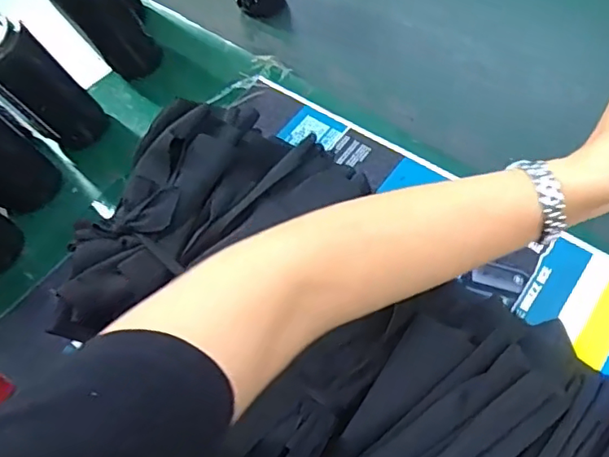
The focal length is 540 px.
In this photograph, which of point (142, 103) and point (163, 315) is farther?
point (142, 103)

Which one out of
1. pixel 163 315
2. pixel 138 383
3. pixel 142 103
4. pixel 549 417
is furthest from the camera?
pixel 142 103

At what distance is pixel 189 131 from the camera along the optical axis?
467 millimetres

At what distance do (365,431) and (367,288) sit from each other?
4.45 inches

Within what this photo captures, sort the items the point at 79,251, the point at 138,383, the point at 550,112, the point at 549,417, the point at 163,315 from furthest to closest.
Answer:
the point at 550,112, the point at 79,251, the point at 549,417, the point at 163,315, the point at 138,383

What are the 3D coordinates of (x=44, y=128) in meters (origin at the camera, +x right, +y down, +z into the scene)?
(-0.252, -0.102, 0.596)

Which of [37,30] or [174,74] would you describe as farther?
[37,30]

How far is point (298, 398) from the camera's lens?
385 millimetres

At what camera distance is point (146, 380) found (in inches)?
9.45

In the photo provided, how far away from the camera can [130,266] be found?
42.6 centimetres

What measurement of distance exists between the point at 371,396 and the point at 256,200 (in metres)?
0.178

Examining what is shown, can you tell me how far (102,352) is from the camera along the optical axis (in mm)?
241

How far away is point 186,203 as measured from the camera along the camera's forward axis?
44.9 cm

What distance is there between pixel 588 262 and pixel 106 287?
1.253 feet

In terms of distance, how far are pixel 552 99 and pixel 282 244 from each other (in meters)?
0.386

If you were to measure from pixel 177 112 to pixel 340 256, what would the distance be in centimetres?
23.0

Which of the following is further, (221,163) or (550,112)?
(550,112)

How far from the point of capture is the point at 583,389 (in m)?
0.356

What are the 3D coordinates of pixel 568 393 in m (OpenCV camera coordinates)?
(0.181, 0.114, 0.350)

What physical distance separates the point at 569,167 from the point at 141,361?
262mm

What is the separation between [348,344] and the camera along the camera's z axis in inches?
15.53

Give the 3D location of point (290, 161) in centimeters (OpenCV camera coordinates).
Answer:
(-0.9, -5.8, 47.0)

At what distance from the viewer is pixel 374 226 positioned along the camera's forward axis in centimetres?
31.5
